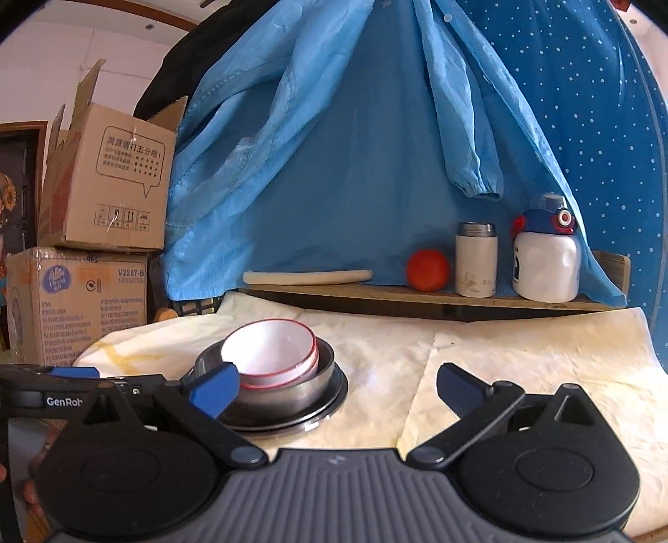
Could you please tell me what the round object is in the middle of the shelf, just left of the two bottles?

A red ball

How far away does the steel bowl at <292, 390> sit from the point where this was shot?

22.8 cm or so.

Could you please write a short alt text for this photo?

A gripper faces a covered table with stacked dishes, in front of a shelf of small items, blue fabric and cardboard boxes.

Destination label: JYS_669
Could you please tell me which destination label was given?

JYS_669

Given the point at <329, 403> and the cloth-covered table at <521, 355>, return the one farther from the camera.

Farther: the cloth-covered table

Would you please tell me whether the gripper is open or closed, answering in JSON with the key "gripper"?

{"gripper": "open"}

